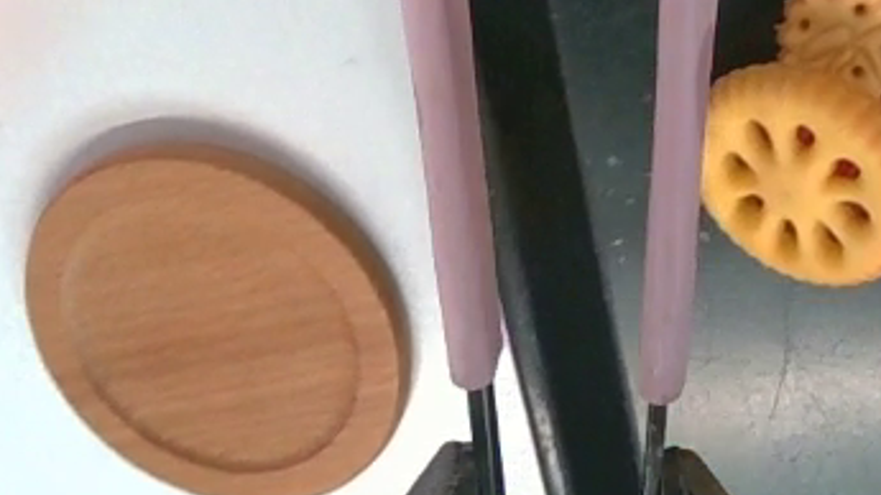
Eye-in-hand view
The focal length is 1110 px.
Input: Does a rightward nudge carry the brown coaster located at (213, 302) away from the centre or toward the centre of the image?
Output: toward the centre
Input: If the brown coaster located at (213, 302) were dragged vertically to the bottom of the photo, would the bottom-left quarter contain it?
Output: yes
